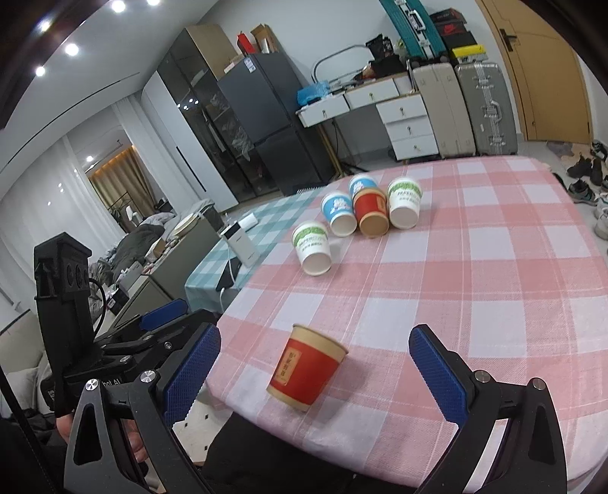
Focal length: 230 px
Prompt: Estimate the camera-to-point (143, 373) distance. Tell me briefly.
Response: Maybe 64 mm.

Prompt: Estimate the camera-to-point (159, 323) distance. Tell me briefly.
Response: Maybe 205 mm.

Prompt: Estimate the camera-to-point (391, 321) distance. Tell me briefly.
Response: Maybe 285 mm.

